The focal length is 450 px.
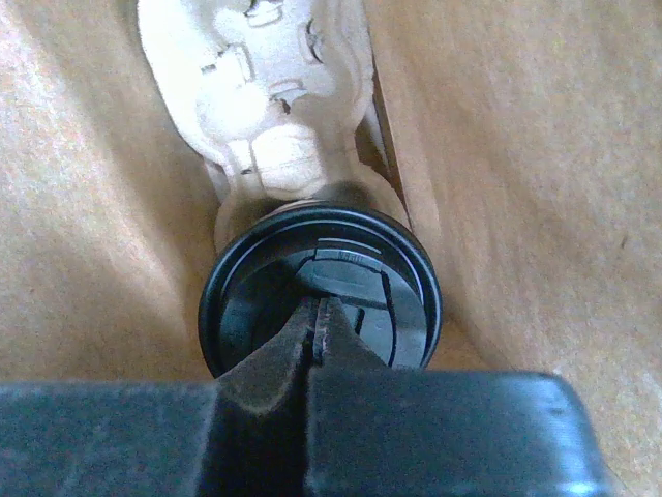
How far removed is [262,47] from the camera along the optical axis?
5.81 inches

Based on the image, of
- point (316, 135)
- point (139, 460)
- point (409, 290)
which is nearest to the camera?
point (139, 460)

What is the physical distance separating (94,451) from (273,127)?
14.2 centimetres

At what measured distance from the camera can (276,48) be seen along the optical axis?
148 millimetres

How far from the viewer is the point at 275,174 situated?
16.4cm

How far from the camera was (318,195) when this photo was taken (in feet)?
0.541

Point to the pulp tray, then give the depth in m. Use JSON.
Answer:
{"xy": [266, 93], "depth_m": 0.155}

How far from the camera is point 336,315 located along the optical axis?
4.85 inches

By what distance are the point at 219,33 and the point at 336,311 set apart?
0.097 m

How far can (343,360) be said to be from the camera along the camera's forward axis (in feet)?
0.292

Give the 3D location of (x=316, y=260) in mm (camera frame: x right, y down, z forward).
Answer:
(-4, 4, 139)

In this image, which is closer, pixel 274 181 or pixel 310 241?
pixel 310 241

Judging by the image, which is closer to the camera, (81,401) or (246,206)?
(81,401)

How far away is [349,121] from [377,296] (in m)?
0.066

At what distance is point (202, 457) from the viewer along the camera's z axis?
32 mm

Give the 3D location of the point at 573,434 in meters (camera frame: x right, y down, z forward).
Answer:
(0.017, 0.013, 0.030)

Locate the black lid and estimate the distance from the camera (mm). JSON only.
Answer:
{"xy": [389, 269], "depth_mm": 136}

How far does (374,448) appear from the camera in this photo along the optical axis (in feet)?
0.098

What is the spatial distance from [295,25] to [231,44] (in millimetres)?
22
